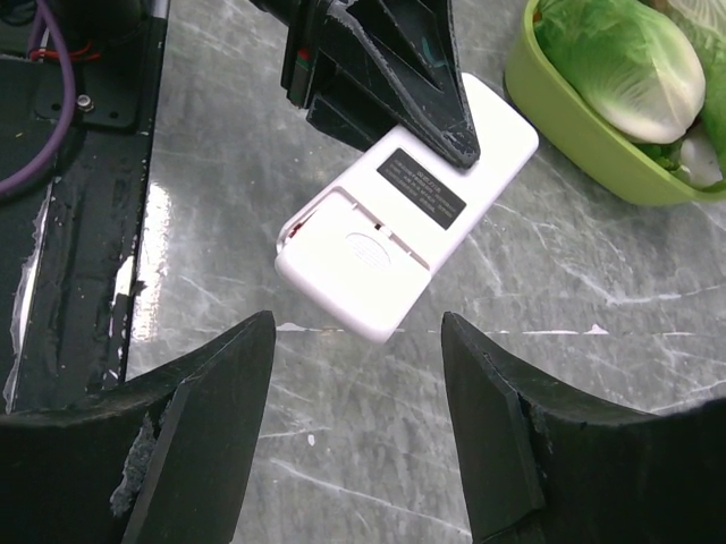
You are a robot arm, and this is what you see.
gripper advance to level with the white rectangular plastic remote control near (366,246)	3.1 centimeters
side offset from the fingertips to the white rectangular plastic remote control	0.3 centimeters right
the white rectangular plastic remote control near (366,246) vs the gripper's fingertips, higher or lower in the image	higher
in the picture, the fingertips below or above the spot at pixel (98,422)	above
